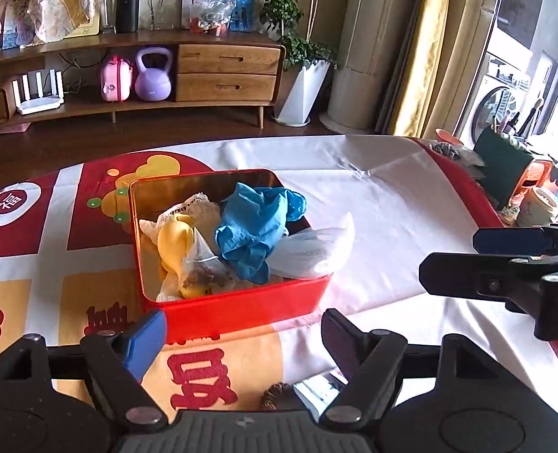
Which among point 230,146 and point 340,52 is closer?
point 230,146

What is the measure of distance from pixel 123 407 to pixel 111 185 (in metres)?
0.444

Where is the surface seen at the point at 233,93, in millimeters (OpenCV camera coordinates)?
(-210, -652, 1563)

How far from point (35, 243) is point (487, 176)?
798 millimetres

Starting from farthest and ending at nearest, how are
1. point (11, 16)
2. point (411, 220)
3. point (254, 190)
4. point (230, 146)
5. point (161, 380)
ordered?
point (11, 16) > point (230, 146) > point (411, 220) > point (254, 190) > point (161, 380)

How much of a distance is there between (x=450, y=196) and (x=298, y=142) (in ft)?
0.982

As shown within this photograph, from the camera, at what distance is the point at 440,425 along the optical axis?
0.053 meters

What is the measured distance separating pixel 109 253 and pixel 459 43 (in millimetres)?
1840

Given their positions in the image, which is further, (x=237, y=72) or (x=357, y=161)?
(x=237, y=72)

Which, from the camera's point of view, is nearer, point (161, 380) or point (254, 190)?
point (161, 380)

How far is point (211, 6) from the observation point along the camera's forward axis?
1.330m

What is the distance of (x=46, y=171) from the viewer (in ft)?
3.908

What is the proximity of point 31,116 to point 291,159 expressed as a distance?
1.409 metres

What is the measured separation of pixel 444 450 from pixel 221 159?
0.531 metres

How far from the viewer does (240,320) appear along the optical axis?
299 millimetres

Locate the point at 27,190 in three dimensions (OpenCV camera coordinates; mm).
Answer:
(-363, -56, 396)

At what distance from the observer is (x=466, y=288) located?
0.135 meters

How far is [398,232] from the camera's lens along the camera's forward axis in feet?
1.591

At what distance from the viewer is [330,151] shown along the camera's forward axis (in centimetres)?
63.4

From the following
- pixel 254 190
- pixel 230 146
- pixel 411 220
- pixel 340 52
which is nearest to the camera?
pixel 254 190

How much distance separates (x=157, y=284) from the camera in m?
0.323

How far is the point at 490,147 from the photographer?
0.604 m

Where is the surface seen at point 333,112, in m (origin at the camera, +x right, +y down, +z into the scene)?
(0.328, -0.666, 1.910)
